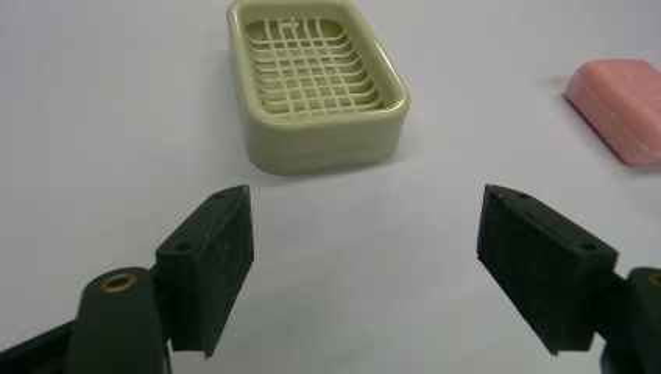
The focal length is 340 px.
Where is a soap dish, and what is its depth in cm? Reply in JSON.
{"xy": [321, 89], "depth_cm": 19.6}
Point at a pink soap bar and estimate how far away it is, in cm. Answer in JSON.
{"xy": [613, 88], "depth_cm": 21.3}
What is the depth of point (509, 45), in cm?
28.1
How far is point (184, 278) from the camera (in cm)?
6.5
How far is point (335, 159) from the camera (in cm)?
17.6
